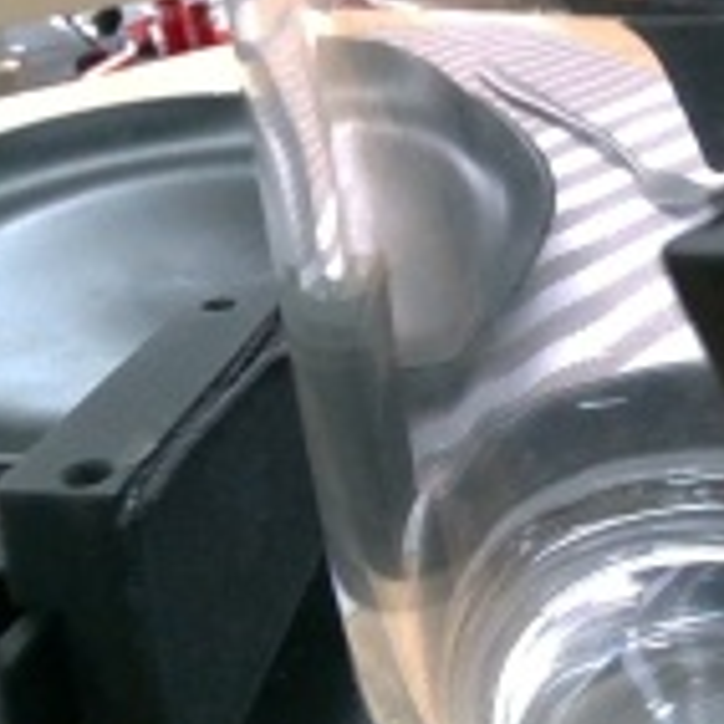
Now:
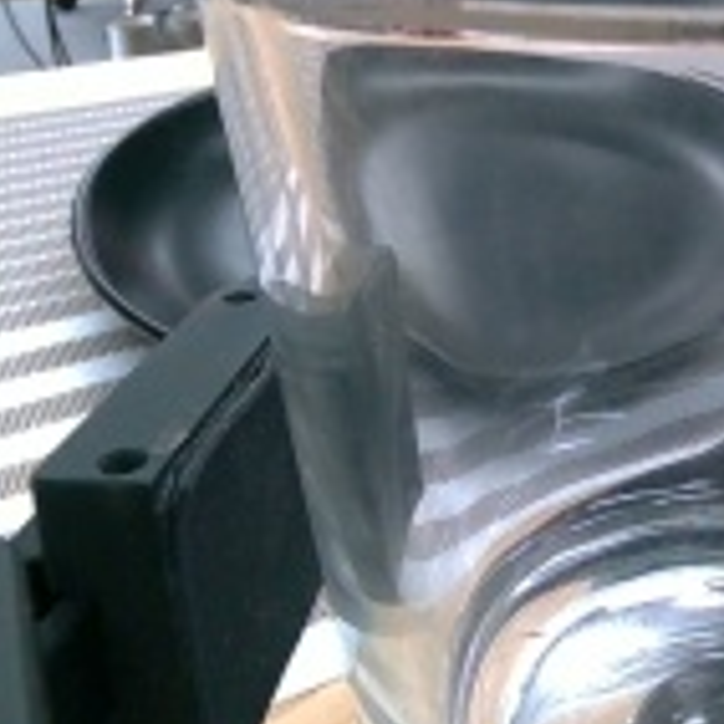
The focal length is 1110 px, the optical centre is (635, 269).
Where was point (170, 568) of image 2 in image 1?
on the gripper
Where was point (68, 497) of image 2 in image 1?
on the gripper
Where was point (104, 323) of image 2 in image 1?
out of view
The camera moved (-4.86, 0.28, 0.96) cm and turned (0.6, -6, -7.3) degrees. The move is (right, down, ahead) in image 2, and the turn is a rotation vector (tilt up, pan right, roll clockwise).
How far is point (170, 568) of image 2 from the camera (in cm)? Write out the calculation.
In image 1: it moves with the camera, so can't triangulate
Estimated depth ~ 6.5 cm
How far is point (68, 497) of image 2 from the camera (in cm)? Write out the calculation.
In image 1: it moves with the camera, so can't triangulate
Estimated depth ~ 6.4 cm
